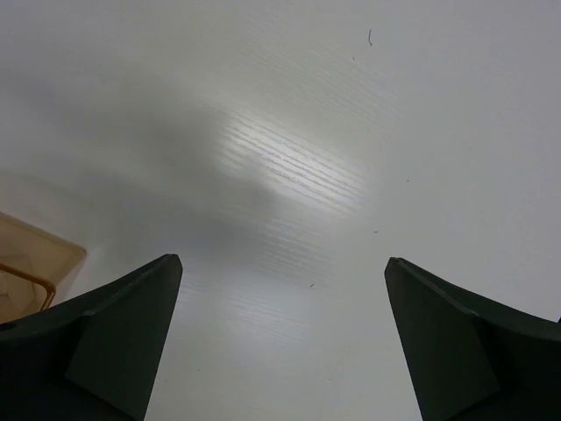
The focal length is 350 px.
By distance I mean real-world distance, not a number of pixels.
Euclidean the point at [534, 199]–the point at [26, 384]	0.371 m.
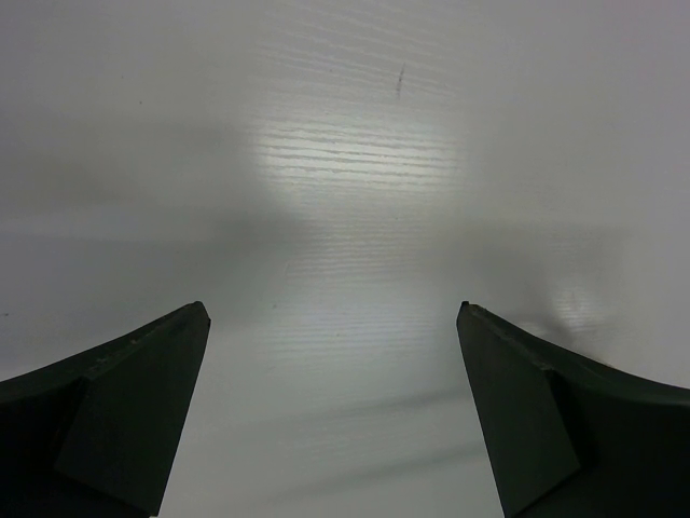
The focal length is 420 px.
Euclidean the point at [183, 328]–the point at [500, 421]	0.093 m.
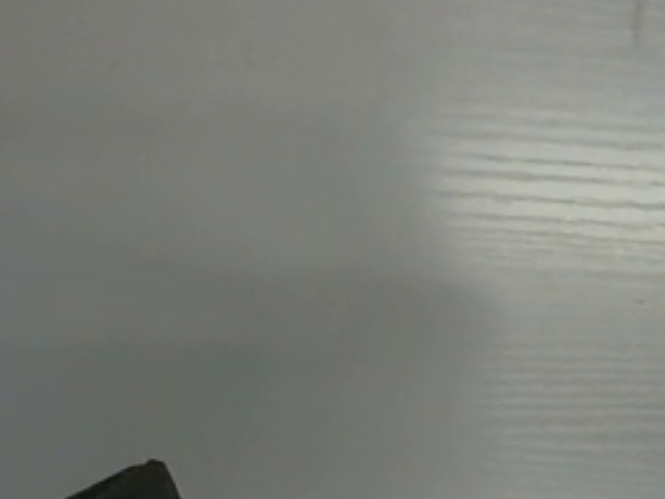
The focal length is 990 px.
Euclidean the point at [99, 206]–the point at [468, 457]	0.107 m.
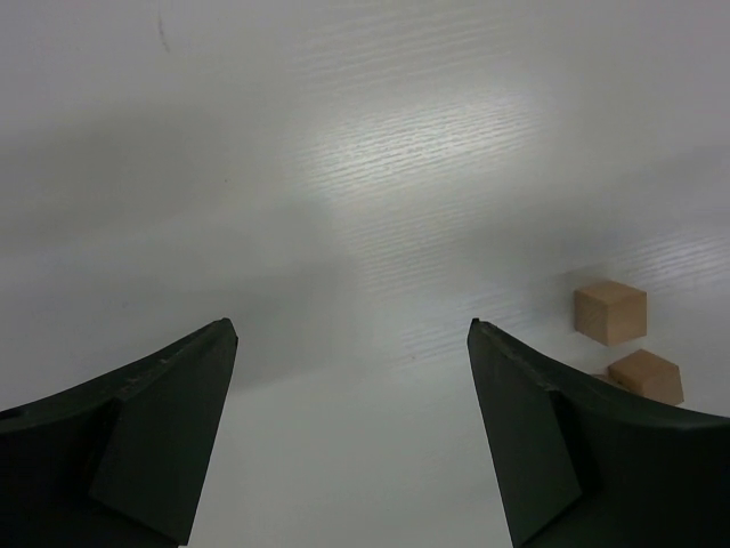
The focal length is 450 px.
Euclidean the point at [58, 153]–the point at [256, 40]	0.108 m.
